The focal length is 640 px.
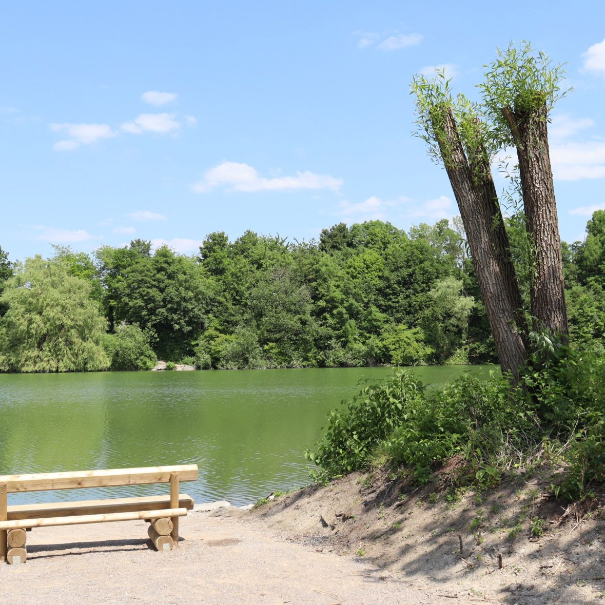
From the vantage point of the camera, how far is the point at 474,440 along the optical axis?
216 inches

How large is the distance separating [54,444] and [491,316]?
12.1m

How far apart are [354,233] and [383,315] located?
51.8ft

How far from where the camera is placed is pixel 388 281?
55281 millimetres

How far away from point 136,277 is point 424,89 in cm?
4962

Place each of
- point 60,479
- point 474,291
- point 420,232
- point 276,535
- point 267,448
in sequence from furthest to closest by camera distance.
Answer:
point 420,232
point 474,291
point 267,448
point 276,535
point 60,479

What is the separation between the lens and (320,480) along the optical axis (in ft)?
23.6

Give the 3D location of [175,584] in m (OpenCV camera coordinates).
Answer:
(-0.85, 1.89, 4.31)

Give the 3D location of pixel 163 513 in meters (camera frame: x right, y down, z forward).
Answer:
(-1.15, 1.75, 5.34)

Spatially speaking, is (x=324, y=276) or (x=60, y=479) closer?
(x=60, y=479)

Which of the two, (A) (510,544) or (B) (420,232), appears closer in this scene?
(A) (510,544)

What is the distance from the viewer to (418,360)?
162 feet

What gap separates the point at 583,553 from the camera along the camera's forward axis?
4.14 m

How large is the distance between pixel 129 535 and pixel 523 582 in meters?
3.79

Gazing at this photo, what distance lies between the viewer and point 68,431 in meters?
16.9

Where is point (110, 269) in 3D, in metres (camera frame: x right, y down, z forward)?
(-17.97, -3.12, 60.31)

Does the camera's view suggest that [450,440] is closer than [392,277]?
Yes

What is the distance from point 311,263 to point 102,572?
169ft

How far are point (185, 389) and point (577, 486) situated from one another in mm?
26363

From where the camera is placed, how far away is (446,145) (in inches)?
251

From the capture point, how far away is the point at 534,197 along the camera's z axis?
6.03 meters

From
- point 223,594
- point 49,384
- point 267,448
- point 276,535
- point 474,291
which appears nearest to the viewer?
point 223,594

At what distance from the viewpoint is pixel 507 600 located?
3.96 meters
